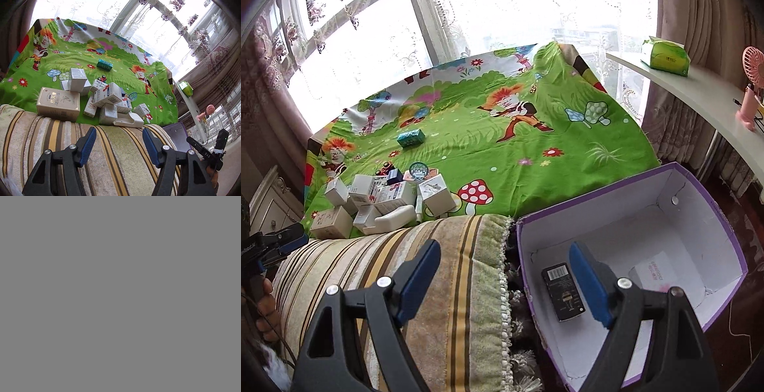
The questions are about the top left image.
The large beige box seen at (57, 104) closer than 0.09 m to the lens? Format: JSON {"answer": false}
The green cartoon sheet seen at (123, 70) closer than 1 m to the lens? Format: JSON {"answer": true}
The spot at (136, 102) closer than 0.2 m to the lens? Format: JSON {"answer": false}
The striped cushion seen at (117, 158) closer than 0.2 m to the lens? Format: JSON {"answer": true}
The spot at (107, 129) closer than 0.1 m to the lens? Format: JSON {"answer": false}
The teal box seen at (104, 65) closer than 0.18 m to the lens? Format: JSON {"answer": false}
